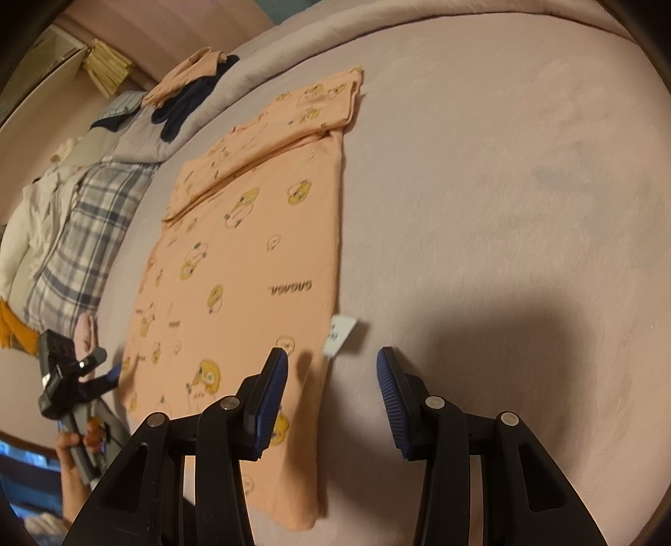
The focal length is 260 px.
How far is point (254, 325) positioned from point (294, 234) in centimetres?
6.5

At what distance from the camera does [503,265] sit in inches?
3.94

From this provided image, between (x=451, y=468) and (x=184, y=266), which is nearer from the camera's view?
(x=451, y=468)

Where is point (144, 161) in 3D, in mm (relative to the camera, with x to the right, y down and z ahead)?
(-679, -453, 662)

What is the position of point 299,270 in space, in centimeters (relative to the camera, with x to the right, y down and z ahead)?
(-2.1, -1.1, 15.5)

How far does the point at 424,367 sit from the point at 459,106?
186 millimetres

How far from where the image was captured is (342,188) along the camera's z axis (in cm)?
16.9

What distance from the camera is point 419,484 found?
8.3 centimetres

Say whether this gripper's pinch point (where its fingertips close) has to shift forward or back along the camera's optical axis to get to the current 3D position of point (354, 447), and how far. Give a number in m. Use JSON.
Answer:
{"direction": "back", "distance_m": 0.025}

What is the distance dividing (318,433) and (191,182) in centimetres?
40.1

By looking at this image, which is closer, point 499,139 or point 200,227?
point 499,139

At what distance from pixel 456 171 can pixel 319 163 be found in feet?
0.35

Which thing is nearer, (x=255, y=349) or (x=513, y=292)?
(x=513, y=292)

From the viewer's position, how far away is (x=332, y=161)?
17.9 cm

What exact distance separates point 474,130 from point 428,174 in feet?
0.18

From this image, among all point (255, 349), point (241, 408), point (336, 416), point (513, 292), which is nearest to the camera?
point (241, 408)

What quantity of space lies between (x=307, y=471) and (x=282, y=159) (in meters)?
0.25

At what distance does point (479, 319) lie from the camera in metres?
0.10

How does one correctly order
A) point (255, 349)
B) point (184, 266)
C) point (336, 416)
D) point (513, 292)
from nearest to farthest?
point (513, 292)
point (336, 416)
point (255, 349)
point (184, 266)

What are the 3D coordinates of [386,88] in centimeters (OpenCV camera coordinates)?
(5.3, -20.0, 19.9)

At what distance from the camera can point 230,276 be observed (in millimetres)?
191

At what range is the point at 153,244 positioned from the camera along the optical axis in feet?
1.24

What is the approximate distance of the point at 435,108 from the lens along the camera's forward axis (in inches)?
6.15

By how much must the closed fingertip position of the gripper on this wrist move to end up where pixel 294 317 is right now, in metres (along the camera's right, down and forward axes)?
(-0.023, -0.020, 0.015)

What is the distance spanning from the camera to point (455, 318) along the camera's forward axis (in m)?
0.10

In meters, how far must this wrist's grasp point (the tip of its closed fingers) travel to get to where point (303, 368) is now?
0.02

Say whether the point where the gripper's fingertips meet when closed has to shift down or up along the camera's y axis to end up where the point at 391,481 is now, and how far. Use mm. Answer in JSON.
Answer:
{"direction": "down", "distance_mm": 48}
